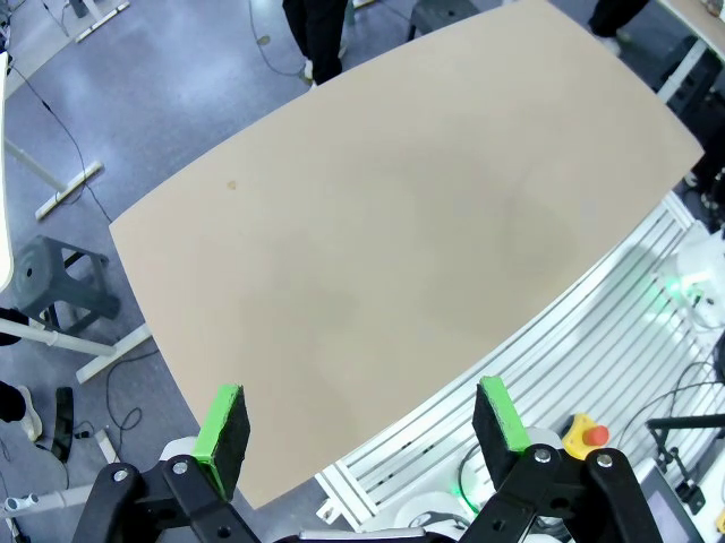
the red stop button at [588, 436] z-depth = 0.6 m.
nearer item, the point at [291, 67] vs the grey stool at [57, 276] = The grey stool at [57, 276].
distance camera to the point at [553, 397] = 0.7 m.
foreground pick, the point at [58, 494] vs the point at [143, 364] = The point at [58, 494].
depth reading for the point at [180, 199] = 0.7 m.
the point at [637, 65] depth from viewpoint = 1.8 m.
